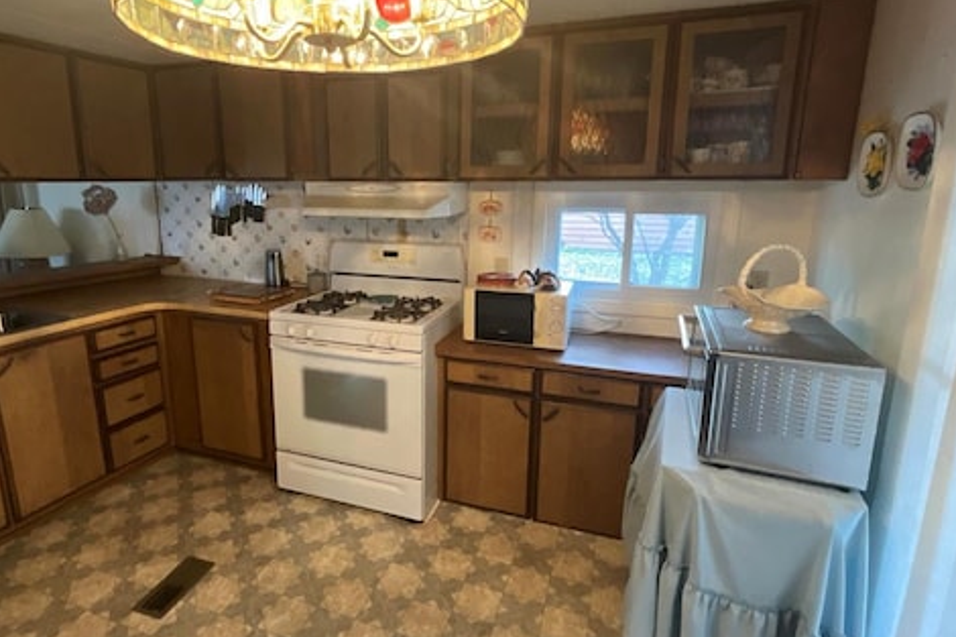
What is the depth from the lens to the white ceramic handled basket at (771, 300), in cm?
164.6
